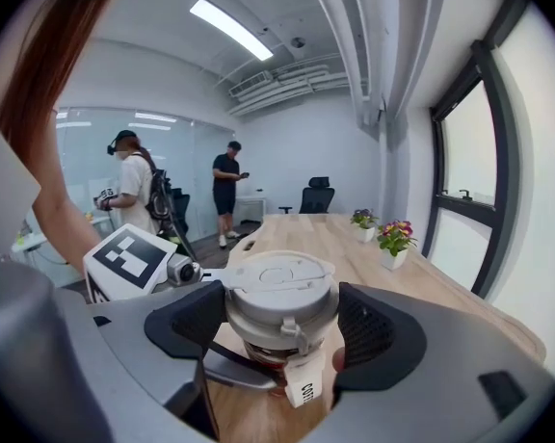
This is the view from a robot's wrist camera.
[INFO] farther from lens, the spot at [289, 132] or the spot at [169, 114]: the spot at [289, 132]
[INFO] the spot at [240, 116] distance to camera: 3.2 meters
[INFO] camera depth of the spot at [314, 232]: 0.8 meters
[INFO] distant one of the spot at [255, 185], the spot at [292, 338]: the spot at [255, 185]
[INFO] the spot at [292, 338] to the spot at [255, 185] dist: 3.5 meters
